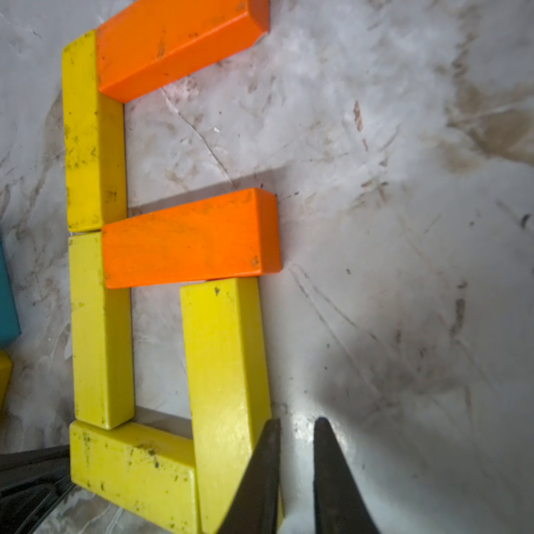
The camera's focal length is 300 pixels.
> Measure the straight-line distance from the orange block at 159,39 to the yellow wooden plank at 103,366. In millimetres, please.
138 mm
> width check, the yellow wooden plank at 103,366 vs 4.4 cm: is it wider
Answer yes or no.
no
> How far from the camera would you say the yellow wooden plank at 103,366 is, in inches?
5.6 in
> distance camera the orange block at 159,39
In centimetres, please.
12.4 cm
